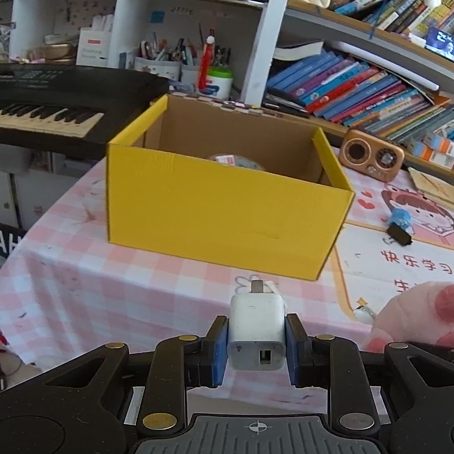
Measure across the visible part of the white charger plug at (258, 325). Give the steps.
True span ≈ 2.2 cm
Edge pixels: (229, 325), (283, 325)
Apparent span = 283 − 229 = 54 px
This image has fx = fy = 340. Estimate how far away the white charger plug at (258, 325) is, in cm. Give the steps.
Depth = focal length × true span ÷ apparent span = 340 × 2.2 ÷ 54 = 13.9 cm
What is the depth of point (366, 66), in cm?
76.3
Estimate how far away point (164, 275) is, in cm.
32.7
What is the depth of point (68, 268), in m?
0.306
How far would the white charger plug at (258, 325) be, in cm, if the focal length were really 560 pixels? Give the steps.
Depth = focal length × true span ÷ apparent span = 560 × 2.2 ÷ 54 = 22.8 cm
